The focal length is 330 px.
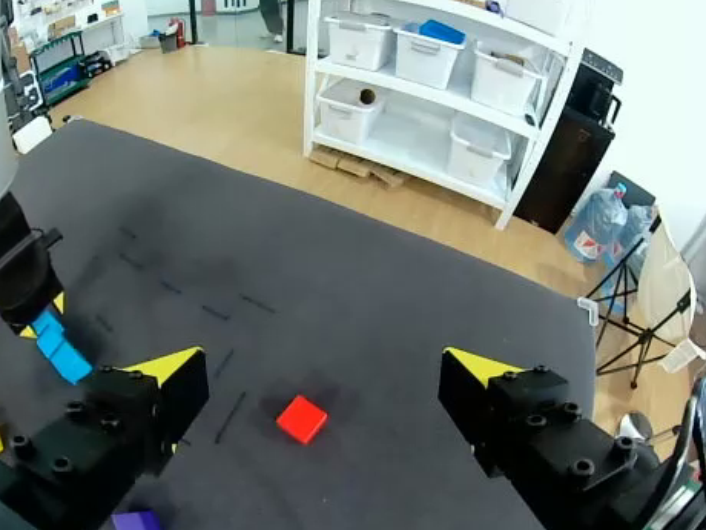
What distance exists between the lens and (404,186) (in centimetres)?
164.1

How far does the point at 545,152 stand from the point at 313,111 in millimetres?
1174

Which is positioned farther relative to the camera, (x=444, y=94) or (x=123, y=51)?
(x=123, y=51)

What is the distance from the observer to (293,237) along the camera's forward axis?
394 millimetres

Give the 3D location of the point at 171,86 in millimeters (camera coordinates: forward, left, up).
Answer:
(2181, 1572, 1528)

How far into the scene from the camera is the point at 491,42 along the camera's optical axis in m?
1.243

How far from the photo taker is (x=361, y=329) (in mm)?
329

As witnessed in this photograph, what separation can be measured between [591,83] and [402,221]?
48.49 inches

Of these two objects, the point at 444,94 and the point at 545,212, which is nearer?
the point at 444,94

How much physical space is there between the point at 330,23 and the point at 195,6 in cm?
301.2

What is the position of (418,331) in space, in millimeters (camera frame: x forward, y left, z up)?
(334, -69, -70)

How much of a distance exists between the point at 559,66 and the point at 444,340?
5.251ft

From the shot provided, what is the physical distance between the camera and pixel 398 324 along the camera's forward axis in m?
0.337

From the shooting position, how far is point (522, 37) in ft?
3.817

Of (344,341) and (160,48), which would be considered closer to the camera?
(344,341)

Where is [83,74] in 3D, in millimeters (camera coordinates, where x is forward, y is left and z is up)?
(2240, 3069, 2118)

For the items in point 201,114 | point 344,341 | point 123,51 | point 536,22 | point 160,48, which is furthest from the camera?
point 160,48

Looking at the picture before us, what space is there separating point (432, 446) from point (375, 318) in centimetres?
14.5

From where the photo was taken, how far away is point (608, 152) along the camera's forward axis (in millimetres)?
1186

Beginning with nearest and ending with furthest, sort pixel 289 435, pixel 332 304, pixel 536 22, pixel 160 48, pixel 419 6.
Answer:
pixel 289 435, pixel 332 304, pixel 536 22, pixel 419 6, pixel 160 48

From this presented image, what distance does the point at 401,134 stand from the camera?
1679 mm

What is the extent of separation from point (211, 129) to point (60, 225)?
1.710 metres

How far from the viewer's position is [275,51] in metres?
2.855
